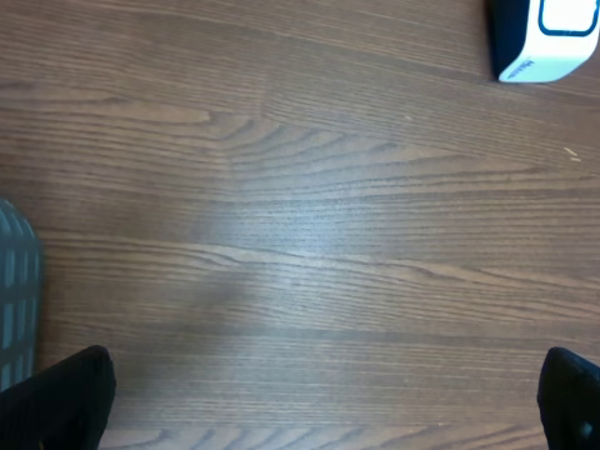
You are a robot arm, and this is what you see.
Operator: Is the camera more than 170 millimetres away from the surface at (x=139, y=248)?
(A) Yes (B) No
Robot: A
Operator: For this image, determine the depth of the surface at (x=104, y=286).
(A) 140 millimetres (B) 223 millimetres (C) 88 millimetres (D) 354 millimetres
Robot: D
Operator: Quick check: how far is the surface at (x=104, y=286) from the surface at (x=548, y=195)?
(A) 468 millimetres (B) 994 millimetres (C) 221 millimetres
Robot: A
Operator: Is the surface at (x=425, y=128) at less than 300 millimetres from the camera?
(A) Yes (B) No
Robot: B
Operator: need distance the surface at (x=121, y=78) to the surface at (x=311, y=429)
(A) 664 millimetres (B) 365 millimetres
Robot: B
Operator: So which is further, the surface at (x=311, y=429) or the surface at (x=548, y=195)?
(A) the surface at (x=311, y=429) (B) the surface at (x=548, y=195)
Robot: B
